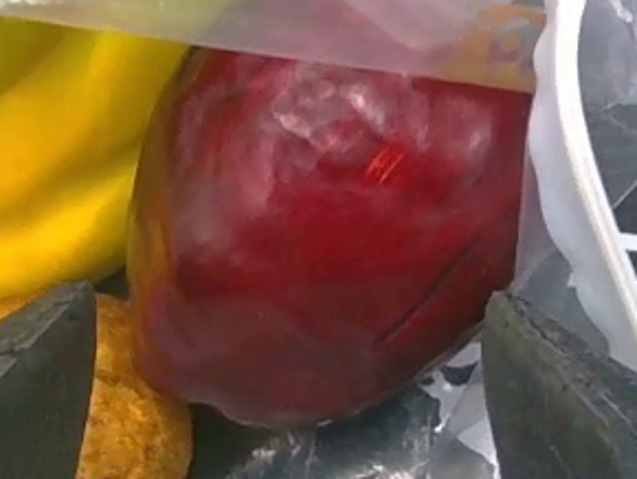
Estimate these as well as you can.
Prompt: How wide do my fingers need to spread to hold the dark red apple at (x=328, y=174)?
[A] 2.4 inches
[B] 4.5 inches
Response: [A] 2.4 inches

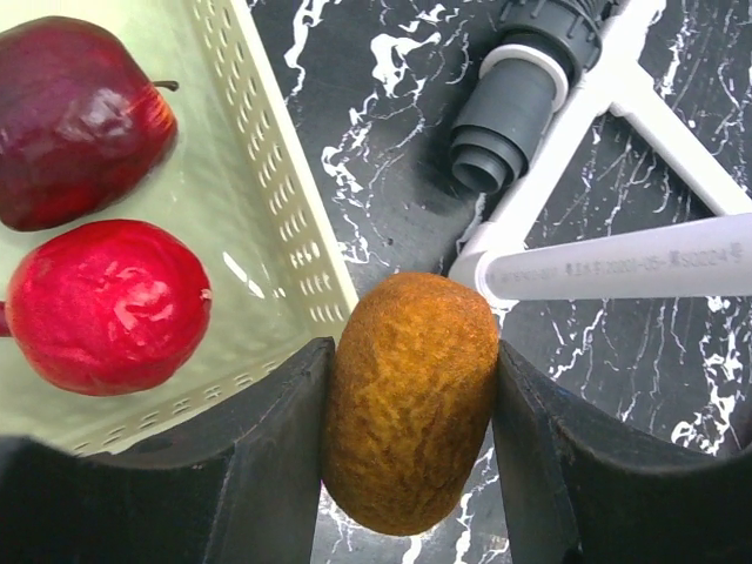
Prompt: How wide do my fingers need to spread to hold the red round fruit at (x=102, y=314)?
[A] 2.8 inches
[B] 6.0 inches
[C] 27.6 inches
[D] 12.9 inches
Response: [A] 2.8 inches

